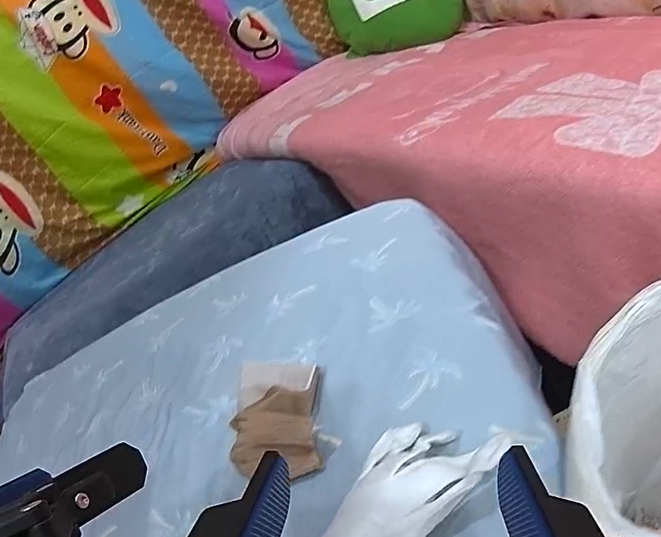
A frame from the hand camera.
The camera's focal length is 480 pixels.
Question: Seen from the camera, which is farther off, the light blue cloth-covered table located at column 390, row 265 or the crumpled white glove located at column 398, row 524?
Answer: light blue cloth-covered table

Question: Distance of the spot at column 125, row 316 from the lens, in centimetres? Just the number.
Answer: 73.2

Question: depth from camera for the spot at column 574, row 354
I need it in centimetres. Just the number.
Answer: 45.4

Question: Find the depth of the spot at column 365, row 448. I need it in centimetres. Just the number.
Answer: 27.8

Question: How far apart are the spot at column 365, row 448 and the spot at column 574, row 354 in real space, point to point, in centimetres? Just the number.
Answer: 29.3

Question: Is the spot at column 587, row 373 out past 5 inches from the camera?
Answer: yes

